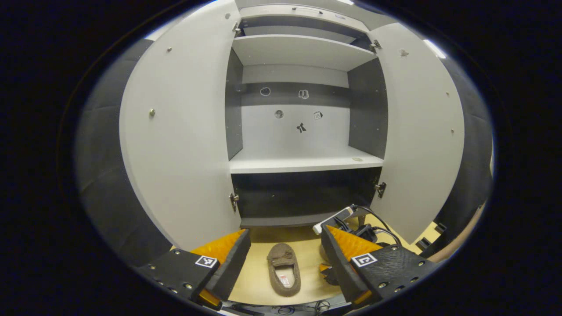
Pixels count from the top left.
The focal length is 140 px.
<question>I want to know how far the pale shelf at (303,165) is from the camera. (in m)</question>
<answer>0.391 metres from the camera.</answer>
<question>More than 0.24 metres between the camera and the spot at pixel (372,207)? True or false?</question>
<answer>true</answer>
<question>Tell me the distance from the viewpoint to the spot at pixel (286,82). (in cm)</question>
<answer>Close to 52.1 centimetres.</answer>
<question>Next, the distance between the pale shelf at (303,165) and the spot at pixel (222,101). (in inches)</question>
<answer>Straight line: 11.3 inches.</answer>
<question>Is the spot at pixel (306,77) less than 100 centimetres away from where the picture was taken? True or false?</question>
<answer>true</answer>
